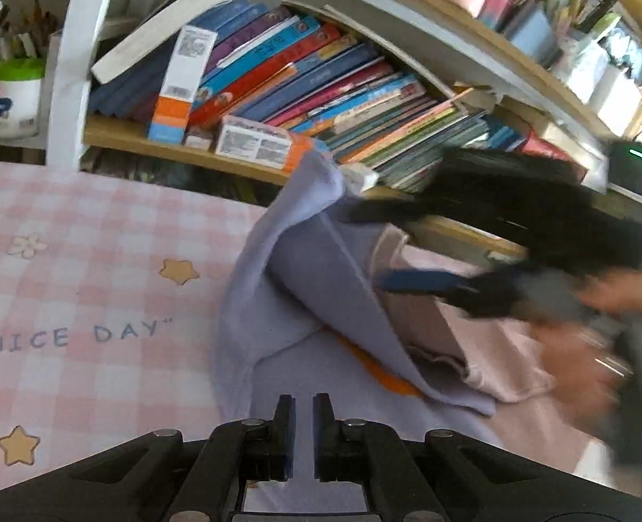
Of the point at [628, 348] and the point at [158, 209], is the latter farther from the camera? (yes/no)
yes
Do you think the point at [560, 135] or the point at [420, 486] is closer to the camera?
the point at [420, 486]
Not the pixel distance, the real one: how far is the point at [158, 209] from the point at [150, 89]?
about 181 millimeters
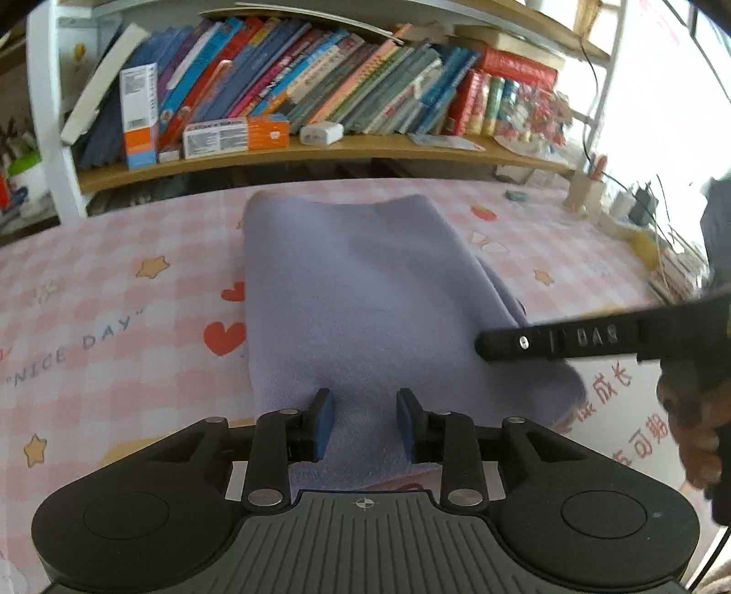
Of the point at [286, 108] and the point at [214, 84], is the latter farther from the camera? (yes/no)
no
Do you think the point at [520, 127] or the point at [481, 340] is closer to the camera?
the point at [481, 340]
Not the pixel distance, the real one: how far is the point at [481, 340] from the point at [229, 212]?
about 314 millimeters
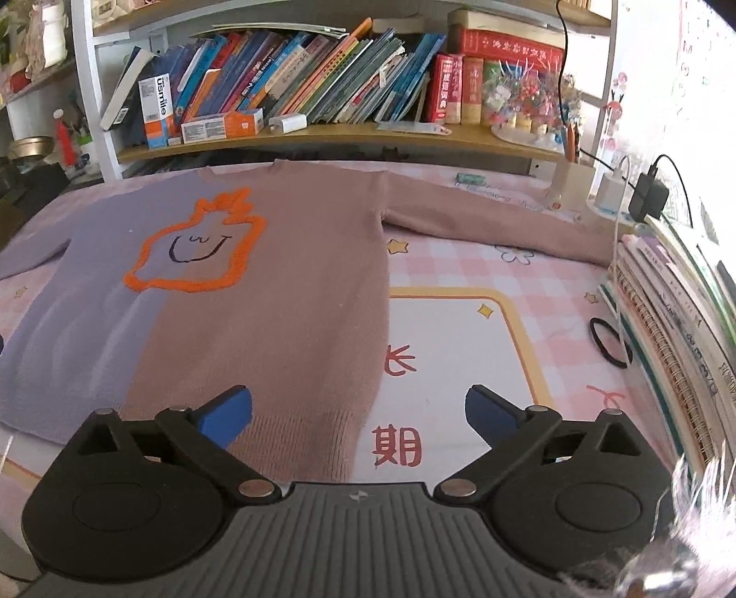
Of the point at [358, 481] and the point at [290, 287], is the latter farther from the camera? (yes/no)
yes
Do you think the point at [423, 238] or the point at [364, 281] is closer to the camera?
the point at [364, 281]
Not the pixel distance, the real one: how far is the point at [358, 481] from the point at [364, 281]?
about 159 millimeters
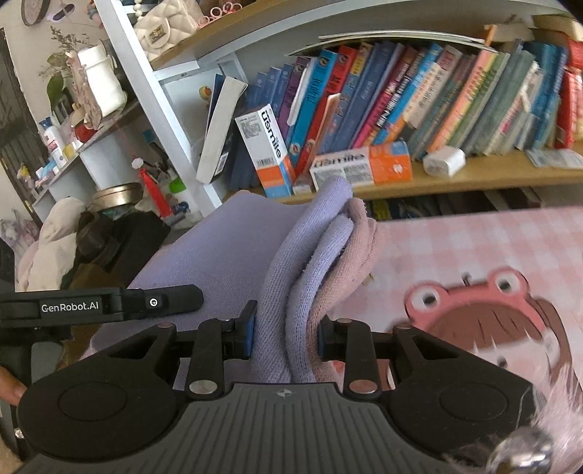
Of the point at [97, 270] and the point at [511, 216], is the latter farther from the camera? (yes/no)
no
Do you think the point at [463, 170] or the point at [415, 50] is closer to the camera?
the point at [415, 50]
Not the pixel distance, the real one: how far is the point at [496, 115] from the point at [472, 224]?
about 178 millimeters
